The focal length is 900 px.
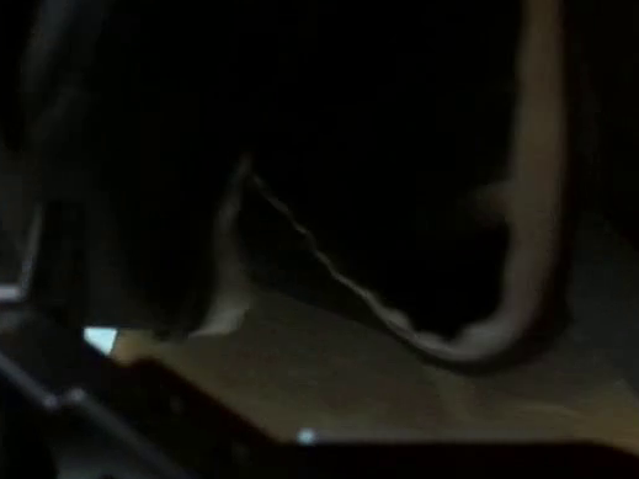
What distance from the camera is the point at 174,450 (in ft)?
0.28

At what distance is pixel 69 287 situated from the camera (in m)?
0.12

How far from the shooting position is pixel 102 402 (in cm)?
9.1

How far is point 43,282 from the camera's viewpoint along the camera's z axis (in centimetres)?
12.4

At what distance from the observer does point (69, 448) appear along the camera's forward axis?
0.311ft

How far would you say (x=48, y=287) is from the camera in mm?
124

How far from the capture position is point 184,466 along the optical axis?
83 mm

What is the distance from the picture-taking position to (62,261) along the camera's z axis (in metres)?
0.13
